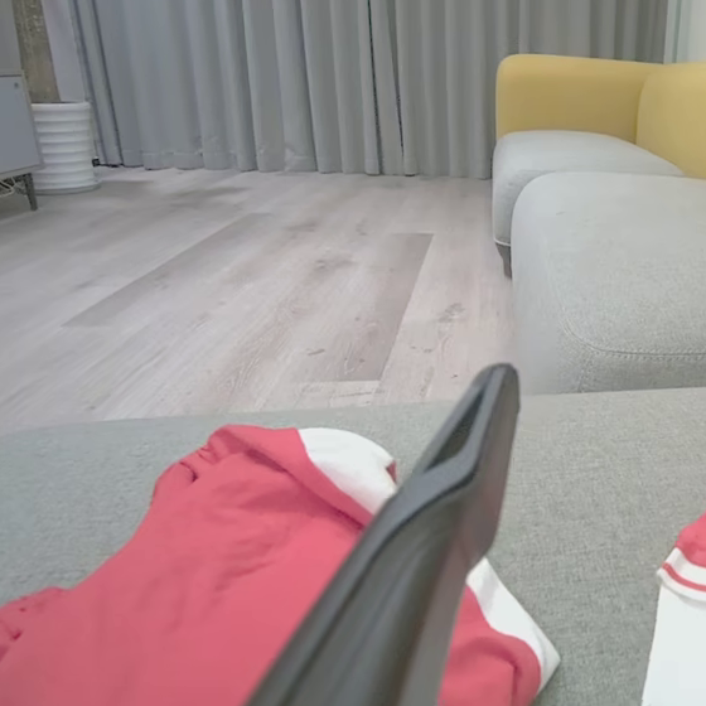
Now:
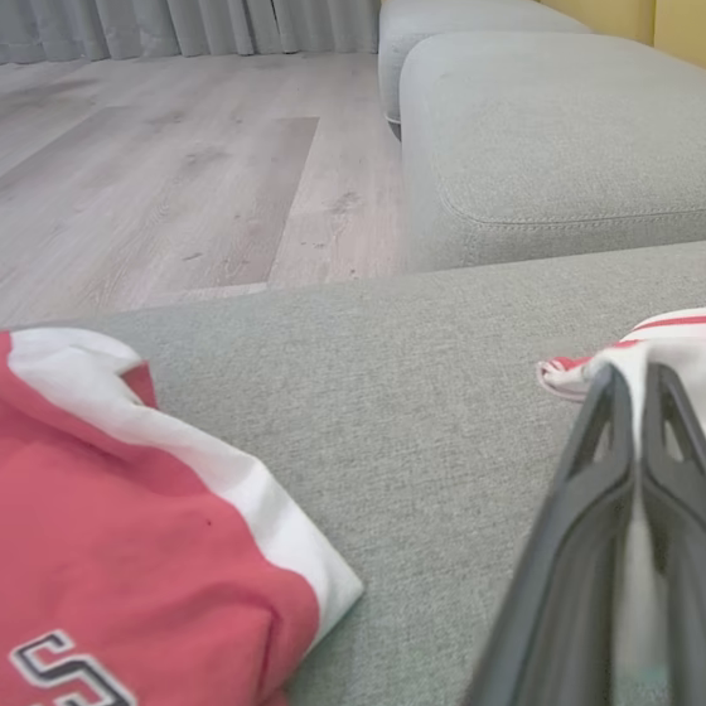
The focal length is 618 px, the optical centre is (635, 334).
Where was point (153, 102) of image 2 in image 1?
[291, 211]
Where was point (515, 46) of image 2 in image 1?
[620, 188]
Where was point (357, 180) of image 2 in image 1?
[462, 293]
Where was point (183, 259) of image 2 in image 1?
[308, 353]
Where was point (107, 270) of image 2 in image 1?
[243, 357]
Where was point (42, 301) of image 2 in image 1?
[185, 381]
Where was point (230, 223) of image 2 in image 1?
[350, 324]
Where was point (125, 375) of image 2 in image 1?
[388, 470]
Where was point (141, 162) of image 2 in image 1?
[278, 263]
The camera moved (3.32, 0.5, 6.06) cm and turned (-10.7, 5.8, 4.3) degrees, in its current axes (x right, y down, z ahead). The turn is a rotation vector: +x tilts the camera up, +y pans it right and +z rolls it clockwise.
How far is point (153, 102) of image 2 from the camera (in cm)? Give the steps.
Match in image 1: (291, 211)
Lens distortion: too large to triangulate
Depth ≈ 209.8 cm
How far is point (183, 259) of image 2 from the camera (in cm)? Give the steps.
Match in image 1: (308, 353)
Lens distortion: too large to triangulate
Depth ≈ 113.6 cm
